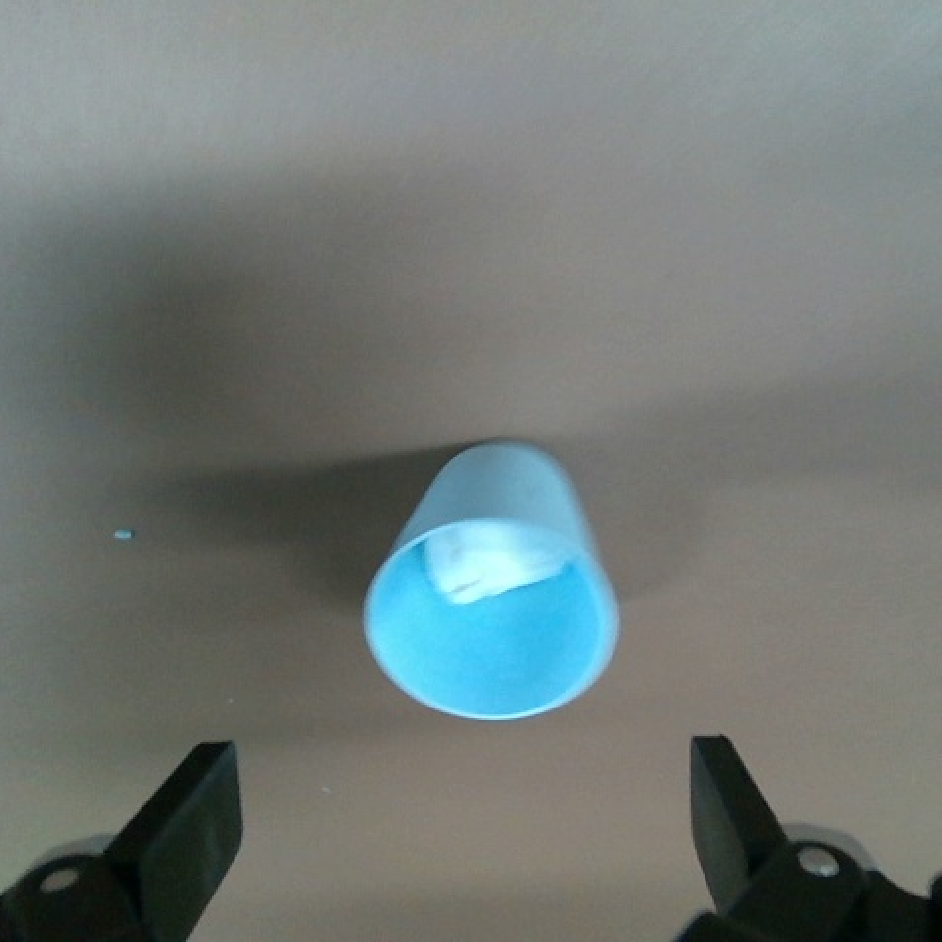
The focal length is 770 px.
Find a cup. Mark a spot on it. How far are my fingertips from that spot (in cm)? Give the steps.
Where the fingertips would meet: pixel (469, 749), depth: about 16.4 cm
Cup: pixel (489, 604), depth: about 30.6 cm
Forward = object depth - fingertip depth = 30.6 - 16.4 = 14.2 cm
Right of the fingertips: about -0.1 cm
Down from the fingertips: about -0.6 cm
Distance = sqrt(forward^2 + right^2 + down^2) = sqrt(14.2^2 + (-0.1)^2 + (-0.6)^2) = 14.2 cm
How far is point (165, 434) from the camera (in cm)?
30.6
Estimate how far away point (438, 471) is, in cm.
30.9
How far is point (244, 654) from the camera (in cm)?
35.5
